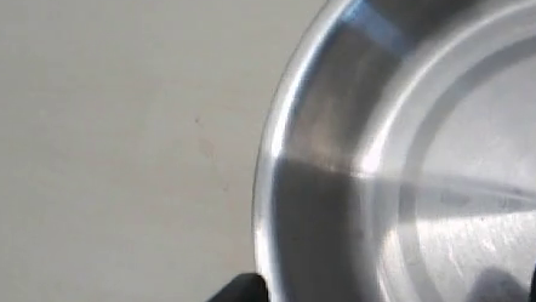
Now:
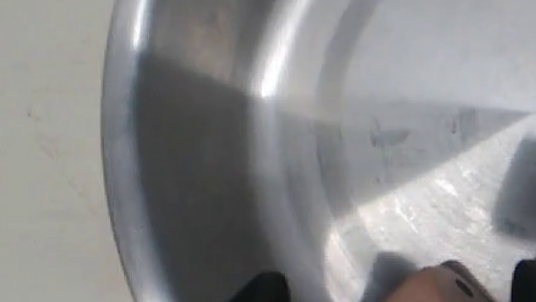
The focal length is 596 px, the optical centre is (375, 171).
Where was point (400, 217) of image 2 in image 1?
[451, 262]
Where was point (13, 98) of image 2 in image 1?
[186, 106]
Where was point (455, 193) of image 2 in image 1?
[495, 254]
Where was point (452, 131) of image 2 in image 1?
[502, 206]
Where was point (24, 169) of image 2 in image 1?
[185, 160]
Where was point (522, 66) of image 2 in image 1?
out of view
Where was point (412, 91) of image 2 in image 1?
[479, 168]
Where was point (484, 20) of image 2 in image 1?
out of view
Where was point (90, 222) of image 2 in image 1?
[225, 211]
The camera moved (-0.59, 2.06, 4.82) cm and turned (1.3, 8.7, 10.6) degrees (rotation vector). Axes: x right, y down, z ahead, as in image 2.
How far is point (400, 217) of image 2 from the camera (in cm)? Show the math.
In image 1: (451, 262)
Lens distortion: small
Corrected for the turn = (451, 262) rotated by (-1.3, -8.7, -10.6) degrees = (377, 268)
Shift in y = 268 - 217 = 51 px
Pixels from centre = 268 - 171 = 97 px
Depth = (focal length · move down - pixels from centre · move ahead) / shift = (596 · 2.06 - 97 · 4.82) / 51 = (1227.76 - 467.54) / 51 = 760.22 / 51 = 14.9 cm
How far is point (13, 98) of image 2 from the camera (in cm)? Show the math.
In image 1: (186, 106)
Lens distortion: small
Corrected for the turn = (186, 106) rotated by (-1.3, -8.7, -10.6) degrees = (73, 163)
Shift in y = 163 - 98 = 65 px
Pixels from centre = 163 - 171 = -8 px
Depth = (focal length · move down - pixels from centre · move ahead) / shift = (596 · 2.06 - (-8) · 4.82) / 65 = (1227.76 - (-38.56)) / 65 = 1266.32 / 65 = 19.5 cm
